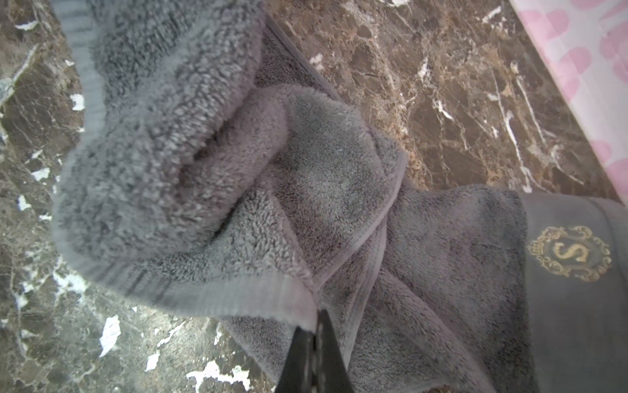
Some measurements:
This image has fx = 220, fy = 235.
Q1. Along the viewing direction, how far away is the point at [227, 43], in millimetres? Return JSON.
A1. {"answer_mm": 89}

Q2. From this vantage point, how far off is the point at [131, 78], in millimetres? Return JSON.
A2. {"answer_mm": 101}

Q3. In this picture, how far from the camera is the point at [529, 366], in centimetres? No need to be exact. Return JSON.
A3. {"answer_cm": 17}

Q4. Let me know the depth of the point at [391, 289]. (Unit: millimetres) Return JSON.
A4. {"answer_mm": 165}

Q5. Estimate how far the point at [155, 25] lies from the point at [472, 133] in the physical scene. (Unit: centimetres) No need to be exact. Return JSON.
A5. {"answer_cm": 30}

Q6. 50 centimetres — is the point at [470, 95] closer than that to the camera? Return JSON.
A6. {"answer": true}

